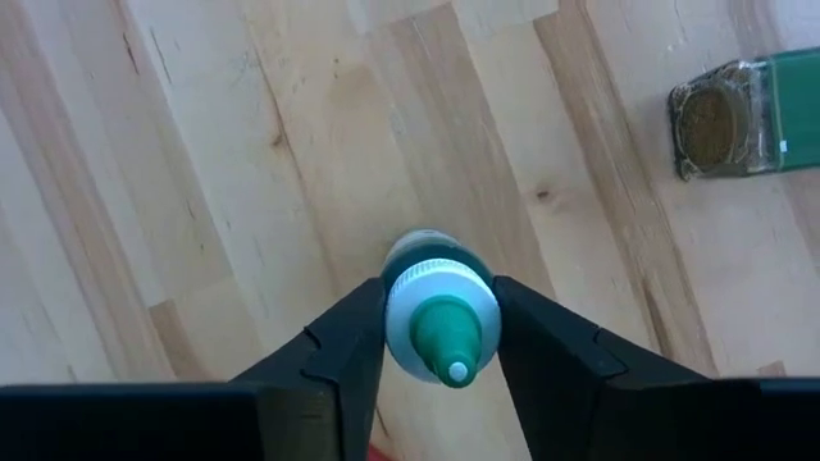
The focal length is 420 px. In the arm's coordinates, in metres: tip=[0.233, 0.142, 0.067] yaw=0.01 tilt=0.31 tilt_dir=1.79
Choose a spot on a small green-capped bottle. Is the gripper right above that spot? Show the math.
Small green-capped bottle: pixel (440, 320)
Going straight down, the gripper lands at: (446, 300)
Gap right in the picture ≈ -0.002 m
Gap up in the picture ≈ 0.001 m
Picture right, in the arm's axes = (cos(yaw), sin(yaw)) = (cos(0.01), sin(0.01)) = (1.000, 0.010)
Picture up, in the arm's axes = (-sin(yaw), cos(yaw)) = (-0.010, 1.000)
Move = gap right × picture right + gap up × picture up = -0.002 × (1.000, 0.010) + 0.001 × (-0.010, 1.000) = (-0.002, 0.001) m
Target = tip + move = (0.233, 0.142) + (-0.002, 0.001) = (0.231, 0.143) m
Distance to move = √((-0.002)² + 0.001²) = 0.002 m
Lined up (within 0.02 m)? 0.002 < 0.02, so yes
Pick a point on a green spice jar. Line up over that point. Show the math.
Green spice jar: pixel (724, 123)
Going straight down, the gripper lands at: (446, 300)
Gap right in the picture ≈ 0.103 m
Gap up in the picture ≈ 0.056 m
Picture right, in the arm's axes = (cos(yaw), sin(yaw)) = (cos(0.01), sin(0.01)) = (1.000, 0.010)
Picture up, in the arm's axes = (-sin(yaw), cos(yaw)) = (-0.010, 1.000)
Move = gap right × picture right + gap up × picture up = 0.103 × (1.000, 0.010) + 0.056 × (-0.010, 1.000) = (0.102, 0.057) m
Target = tip + move = (0.233, 0.142) + (0.102, 0.057) = (0.335, 0.199) m
Distance to move = √(0.102² + 0.057²) = 0.117 m
Lined up before moving (within 0.02 m)? 0.117 ≥ 0.02, so no
